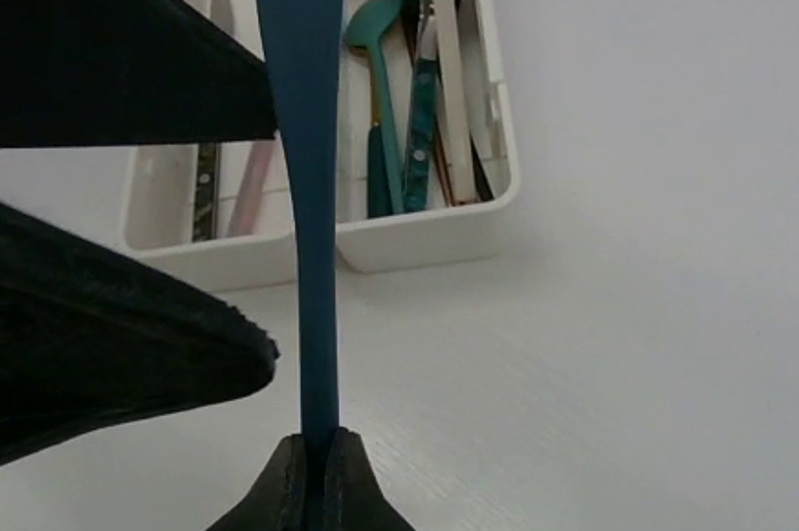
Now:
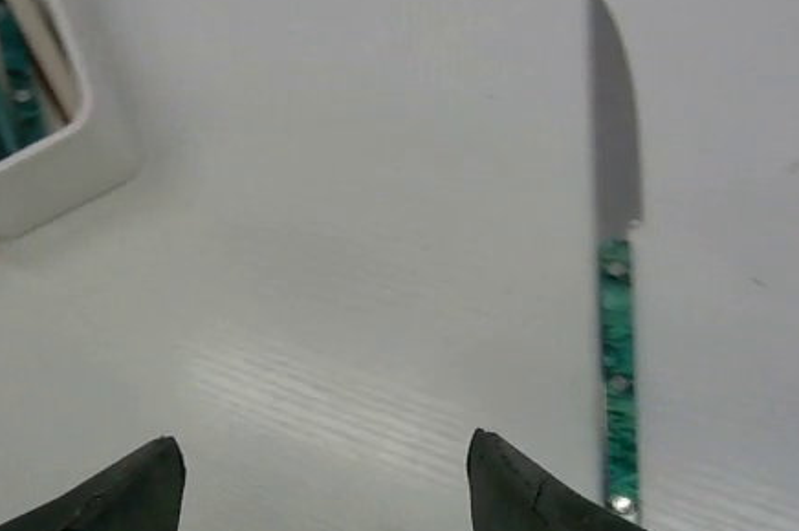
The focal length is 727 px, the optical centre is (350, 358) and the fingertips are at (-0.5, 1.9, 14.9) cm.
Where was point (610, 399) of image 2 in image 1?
out of view
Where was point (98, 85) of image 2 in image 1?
[519, 173]
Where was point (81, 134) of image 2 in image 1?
[493, 211]
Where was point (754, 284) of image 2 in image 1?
out of view
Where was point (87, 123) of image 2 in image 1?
[504, 206]
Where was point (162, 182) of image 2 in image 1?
[518, 270]
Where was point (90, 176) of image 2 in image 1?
[465, 246]
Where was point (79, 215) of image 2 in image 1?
[430, 273]
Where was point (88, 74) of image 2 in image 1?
[519, 166]
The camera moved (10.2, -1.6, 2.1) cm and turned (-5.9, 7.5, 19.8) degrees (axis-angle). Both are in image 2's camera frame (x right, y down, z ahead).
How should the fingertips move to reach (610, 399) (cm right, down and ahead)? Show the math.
In image 1: out of view, so can't triangulate
Estimated depth: about 27.8 cm
Right of the camera = (x - centre x) * depth / focal length = (610 - 350) * 27.8 / 727 = 9.9 cm
Down from the camera = (y - centre y) * depth / focal length = (399 - 358) * 27.8 / 727 = 1.6 cm
From the fingertips = (right, down, depth) - fingertips = (9.9, 1.6, 27.8) - (-0.5, 1.9, 14.9) = (10.4, -0.3, 12.9) cm
Between the fingers? no
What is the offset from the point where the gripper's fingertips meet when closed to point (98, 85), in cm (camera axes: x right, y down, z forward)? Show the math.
In image 1: (519, 173)
Lens distortion: small
Without the rotation = (519, 173) rotated by (5.9, -7.5, -19.8) degrees = (341, 64)
Shift in x = 341 - 98 = 243 px
Pixels from centre = 341 - 350 = -9 px
Depth = (focal length * move right - pixels from centre * move ahead) / shift = (727 * 10.2 - (-9) * 2.1) / 243 = (7415.4 - (-18.9)) / 243 = 7434.3 / 243 = 30.6 cm
Right of the camera = (x - centre x) * depth / focal length = (98 - 350) * 30.6 / 727 = -10.6 cm
Down from the camera = (y - centre y) * depth / focal length = (85 - 358) * 30.6 / 727 = -11.5 cm
From the fingertips = (right, down, depth) - fingertips = (-10.6, -11.5, 30.6) - (-0.5, 1.9, 14.9) = (-10.1, -13.4, 15.7) cm
Between the fingers? no
